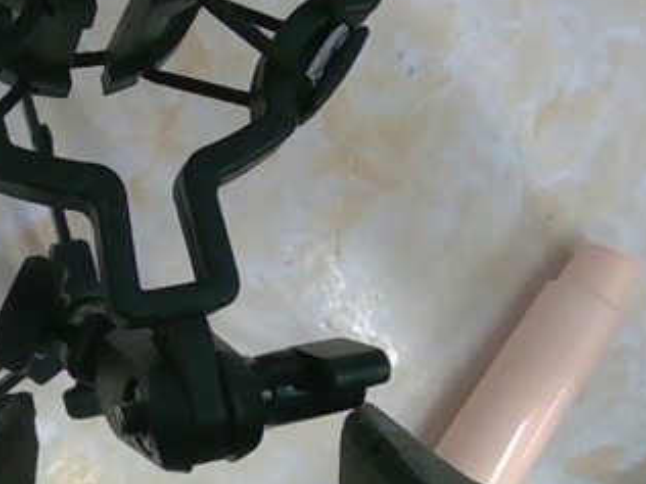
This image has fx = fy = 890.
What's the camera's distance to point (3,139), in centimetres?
12.2 cm.

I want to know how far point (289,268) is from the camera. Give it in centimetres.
Somewhere near 33.3 cm.

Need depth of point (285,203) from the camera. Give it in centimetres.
33.2 cm from the camera.

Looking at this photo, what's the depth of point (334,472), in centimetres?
34.2 cm or so.

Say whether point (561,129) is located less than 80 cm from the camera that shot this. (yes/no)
yes

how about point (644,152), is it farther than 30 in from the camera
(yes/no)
no

